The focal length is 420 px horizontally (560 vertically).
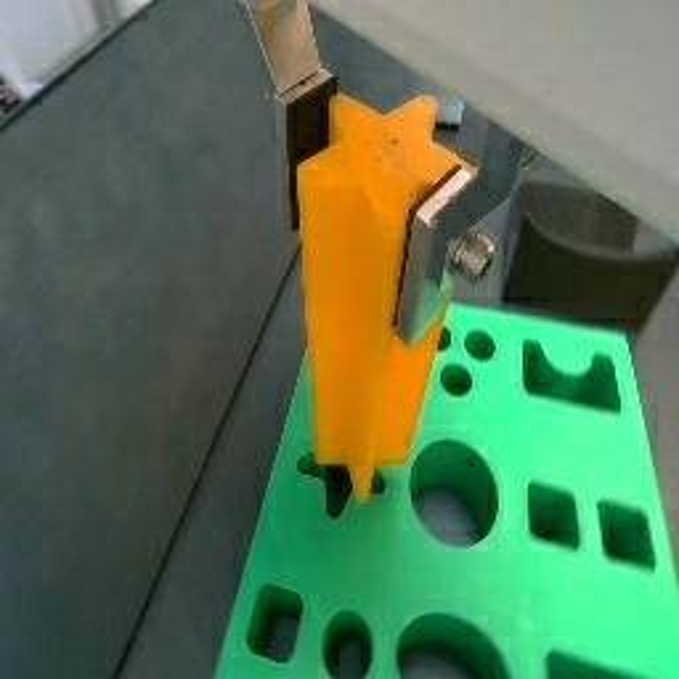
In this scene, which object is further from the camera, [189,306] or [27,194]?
[189,306]

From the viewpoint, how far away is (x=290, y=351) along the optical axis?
0.376m

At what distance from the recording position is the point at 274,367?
36.9 centimetres

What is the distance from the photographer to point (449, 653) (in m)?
0.239

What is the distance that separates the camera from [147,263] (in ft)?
1.043

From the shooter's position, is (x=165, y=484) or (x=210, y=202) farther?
(x=210, y=202)

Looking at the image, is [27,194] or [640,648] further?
[27,194]

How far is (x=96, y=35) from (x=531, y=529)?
3.269 feet

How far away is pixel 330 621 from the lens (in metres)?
0.221

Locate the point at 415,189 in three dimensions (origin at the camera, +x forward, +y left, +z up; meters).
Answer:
(0.118, -0.024, 0.032)

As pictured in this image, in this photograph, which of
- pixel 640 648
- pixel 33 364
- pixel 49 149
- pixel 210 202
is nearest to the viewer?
pixel 640 648

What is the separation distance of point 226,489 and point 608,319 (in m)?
0.347

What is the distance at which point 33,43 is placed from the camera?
2.425 ft

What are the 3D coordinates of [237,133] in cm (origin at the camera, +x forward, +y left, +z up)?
(40.8, 9.3, 15.4)

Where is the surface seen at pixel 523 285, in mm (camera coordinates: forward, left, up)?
(377, -175, 39)

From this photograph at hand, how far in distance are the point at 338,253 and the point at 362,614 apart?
0.158 meters

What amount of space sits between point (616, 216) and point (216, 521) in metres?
0.427

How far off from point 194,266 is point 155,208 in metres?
0.046

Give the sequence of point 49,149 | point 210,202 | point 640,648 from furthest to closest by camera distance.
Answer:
point 210,202
point 49,149
point 640,648

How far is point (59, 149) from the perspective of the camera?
0.291 meters

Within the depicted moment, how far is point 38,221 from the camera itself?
0.892 ft

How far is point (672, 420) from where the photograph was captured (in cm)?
32.1

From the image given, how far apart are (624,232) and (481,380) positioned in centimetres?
24.1
